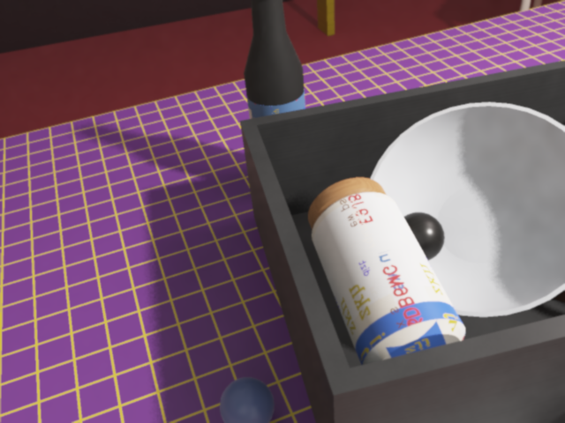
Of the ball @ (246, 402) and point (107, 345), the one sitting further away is point (107, 345).
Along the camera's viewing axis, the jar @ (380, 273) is 0.335 metres out.
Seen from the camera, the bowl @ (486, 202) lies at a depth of 0.453 metres.
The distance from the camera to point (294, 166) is 0.553 metres.
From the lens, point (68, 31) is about 2.697 metres away.
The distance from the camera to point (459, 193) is 0.464 metres.
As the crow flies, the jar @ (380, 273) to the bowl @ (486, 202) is 0.166 metres.
